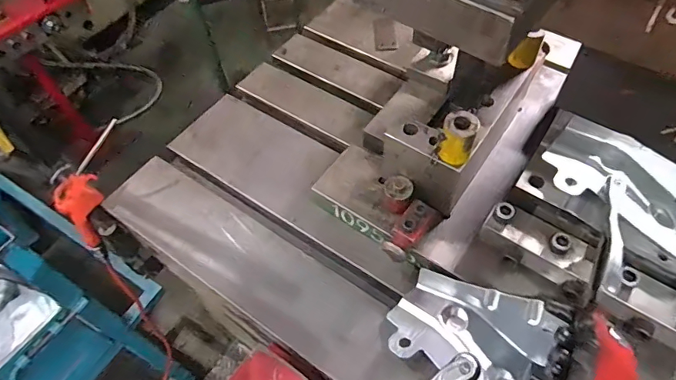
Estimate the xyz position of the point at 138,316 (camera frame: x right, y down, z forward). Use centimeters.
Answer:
(-40.4, 25.6, 94.9)

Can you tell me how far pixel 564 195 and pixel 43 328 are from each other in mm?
807

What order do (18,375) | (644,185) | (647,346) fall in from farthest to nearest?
(18,375)
(644,185)
(647,346)

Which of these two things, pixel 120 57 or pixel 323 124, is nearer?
pixel 323 124

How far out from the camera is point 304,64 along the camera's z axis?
84.6 cm

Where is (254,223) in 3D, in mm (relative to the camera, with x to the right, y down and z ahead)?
(-122, 49, 678)

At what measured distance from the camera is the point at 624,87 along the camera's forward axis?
0.375 meters

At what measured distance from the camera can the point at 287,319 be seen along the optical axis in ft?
2.061

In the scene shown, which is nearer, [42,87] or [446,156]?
[446,156]

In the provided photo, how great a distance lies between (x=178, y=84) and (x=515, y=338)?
1.852 m

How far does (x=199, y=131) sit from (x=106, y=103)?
1327 mm

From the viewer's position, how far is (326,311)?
0.624 metres

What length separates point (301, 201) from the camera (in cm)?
69.3

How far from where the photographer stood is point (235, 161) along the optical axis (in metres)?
0.754

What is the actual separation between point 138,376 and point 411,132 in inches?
44.34

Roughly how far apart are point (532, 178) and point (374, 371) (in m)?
0.315

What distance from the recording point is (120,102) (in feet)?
6.218

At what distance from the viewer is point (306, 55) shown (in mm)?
849

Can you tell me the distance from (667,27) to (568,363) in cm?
31.1

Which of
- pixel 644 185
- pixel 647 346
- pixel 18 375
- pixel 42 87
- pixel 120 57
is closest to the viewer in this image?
pixel 647 346

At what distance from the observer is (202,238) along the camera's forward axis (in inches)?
26.30

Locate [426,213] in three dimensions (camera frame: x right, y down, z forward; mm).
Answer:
(119, 31, 603)

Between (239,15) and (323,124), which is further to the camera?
(239,15)
